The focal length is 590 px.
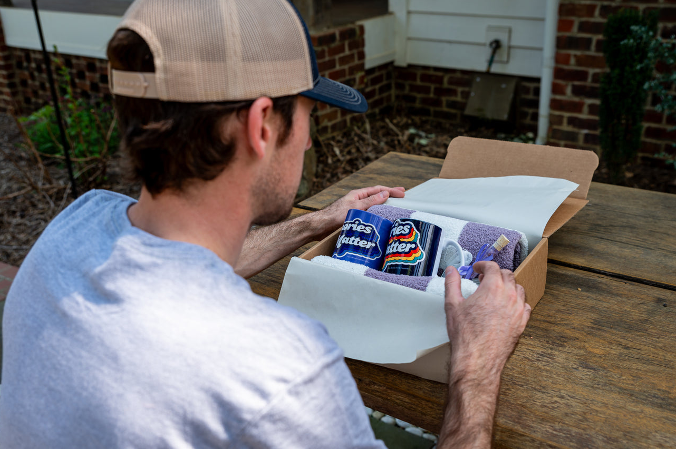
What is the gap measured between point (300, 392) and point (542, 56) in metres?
3.59

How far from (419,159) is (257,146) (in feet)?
4.22

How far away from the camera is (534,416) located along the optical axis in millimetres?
920

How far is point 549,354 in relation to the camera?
1057 millimetres

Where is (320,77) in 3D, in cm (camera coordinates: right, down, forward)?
(-3, -23, 93)

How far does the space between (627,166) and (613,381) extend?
2.84 metres

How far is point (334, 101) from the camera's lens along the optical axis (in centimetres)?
93

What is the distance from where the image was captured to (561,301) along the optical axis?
121 centimetres

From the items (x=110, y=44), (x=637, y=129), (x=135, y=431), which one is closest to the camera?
(x=135, y=431)

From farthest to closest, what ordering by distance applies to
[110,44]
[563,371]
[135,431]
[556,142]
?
[556,142], [563,371], [110,44], [135,431]

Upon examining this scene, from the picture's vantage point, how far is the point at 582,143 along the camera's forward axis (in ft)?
11.8

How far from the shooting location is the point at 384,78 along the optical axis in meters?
4.58

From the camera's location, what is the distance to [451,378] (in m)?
0.91

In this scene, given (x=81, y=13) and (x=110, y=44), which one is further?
(x=81, y=13)

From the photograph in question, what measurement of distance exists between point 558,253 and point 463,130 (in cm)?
307

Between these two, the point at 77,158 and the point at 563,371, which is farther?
the point at 77,158

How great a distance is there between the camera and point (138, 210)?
2.88ft

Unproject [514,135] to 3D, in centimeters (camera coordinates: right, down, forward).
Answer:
(124, -63, 418)

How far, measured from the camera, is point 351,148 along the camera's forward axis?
4111mm

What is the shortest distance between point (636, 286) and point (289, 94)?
0.87m

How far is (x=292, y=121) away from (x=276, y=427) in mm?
431

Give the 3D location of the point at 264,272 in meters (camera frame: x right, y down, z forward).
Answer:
(-0.17, 0.11, 1.39)

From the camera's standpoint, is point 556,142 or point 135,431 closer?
point 135,431
